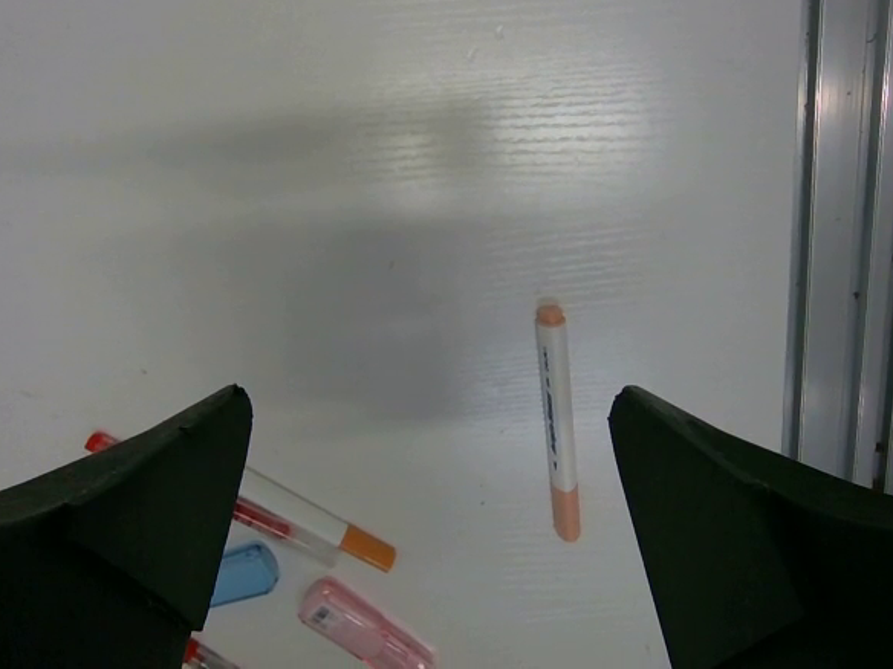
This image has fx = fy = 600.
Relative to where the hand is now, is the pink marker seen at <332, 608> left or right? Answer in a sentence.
Relative to the gripper, the pink marker seen at <332, 608> is on the left.
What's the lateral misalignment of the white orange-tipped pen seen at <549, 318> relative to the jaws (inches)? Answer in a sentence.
For the fingers to line up with the white orange-tipped pen seen at <549, 318>, the hand should shift 2.1 inches right.
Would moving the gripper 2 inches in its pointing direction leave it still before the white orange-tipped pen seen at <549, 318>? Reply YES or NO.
YES
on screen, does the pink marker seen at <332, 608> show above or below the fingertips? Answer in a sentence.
The pink marker seen at <332, 608> appears below the fingertips in the frame.
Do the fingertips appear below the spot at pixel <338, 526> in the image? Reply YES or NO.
NO.
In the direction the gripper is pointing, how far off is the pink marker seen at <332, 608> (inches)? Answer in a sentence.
Along the gripper's pointing direction, the pink marker seen at <332, 608> lies ahead of the fingertips by 0.3 inches.
